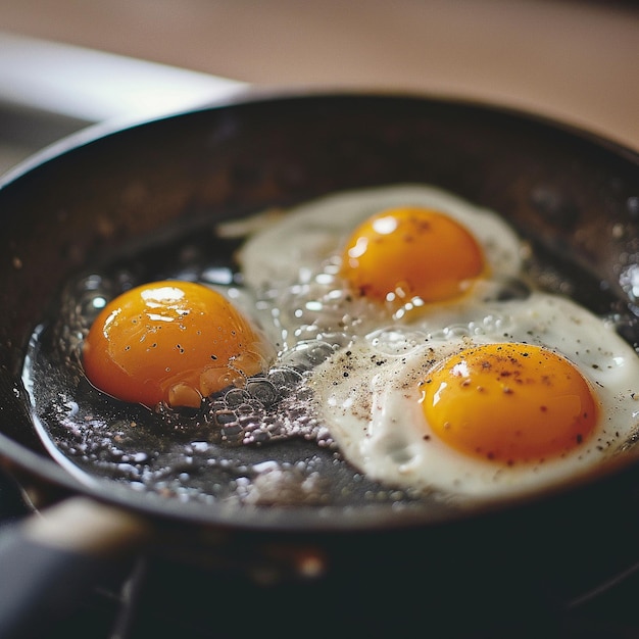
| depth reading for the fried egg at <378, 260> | 31.5 centimeters. |
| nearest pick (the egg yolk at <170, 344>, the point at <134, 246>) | The egg yolk at <170, 344>. |
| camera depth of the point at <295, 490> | 26.3 centimeters. |
